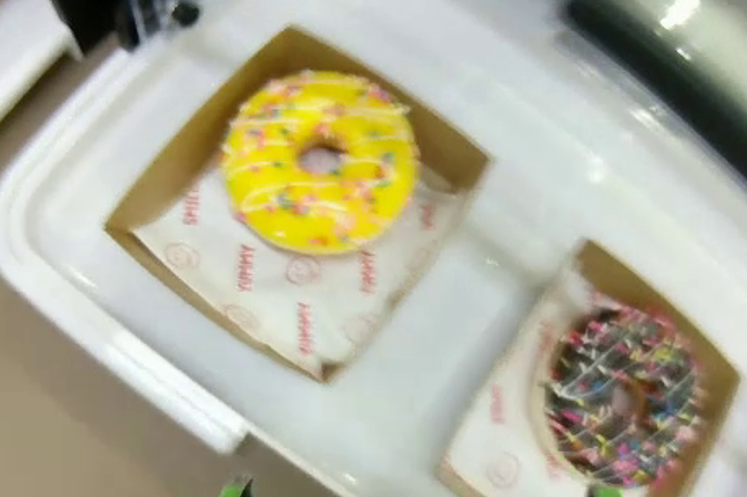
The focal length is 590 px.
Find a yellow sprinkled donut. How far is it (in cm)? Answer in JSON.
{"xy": [307, 212], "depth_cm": 25.8}
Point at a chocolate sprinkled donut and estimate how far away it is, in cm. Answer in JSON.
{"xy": [622, 411], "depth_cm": 27.6}
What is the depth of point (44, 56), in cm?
25.8
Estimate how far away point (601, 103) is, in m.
0.33
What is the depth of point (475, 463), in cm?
28.9
